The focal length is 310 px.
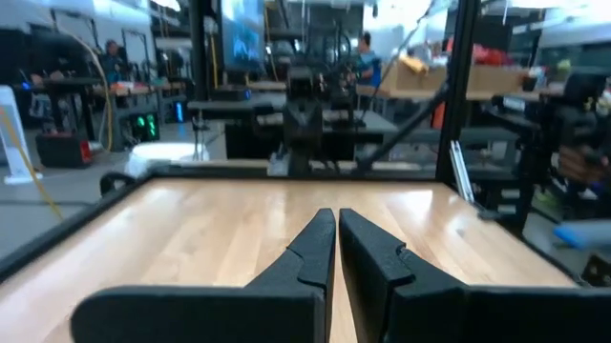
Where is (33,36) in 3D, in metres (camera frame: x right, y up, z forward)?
(-3.255, 1.641, 3.637)

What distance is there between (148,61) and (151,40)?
0.323 m

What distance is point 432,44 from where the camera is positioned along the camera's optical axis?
1901mm

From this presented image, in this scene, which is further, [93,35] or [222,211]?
[93,35]

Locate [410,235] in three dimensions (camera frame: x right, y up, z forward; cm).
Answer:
(17.9, -10.7, 53.7)

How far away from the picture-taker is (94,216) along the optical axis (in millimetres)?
572

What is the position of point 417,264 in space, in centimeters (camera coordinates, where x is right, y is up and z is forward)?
(2.4, -1.9, 6.6)

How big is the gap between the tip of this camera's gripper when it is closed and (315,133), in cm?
47.6

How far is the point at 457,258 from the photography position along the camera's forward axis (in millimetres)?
471

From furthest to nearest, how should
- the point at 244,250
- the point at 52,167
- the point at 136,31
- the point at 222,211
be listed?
1. the point at 136,31
2. the point at 52,167
3. the point at 222,211
4. the point at 244,250

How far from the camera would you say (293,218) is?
1.953ft

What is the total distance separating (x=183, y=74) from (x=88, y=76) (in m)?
1.341

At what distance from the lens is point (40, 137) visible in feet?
11.756

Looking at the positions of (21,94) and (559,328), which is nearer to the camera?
(559,328)

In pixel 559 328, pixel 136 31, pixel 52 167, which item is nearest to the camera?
pixel 559 328

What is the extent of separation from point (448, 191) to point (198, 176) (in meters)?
0.630

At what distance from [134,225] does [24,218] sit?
267.6cm

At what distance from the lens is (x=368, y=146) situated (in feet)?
3.352

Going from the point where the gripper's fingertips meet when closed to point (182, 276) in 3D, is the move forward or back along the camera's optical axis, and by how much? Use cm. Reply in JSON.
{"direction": "forward", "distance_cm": 30.8}

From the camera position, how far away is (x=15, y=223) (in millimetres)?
2327

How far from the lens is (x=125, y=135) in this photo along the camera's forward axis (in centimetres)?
464.3

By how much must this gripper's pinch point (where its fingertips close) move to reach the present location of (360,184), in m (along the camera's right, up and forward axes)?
(0.124, -0.006, 0.688)

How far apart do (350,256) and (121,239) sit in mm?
527

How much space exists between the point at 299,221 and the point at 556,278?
0.399 m

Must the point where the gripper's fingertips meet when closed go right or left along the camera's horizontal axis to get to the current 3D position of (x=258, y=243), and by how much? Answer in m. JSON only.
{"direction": "left", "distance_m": 0.091}

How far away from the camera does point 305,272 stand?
0.063 metres

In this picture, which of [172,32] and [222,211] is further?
[172,32]
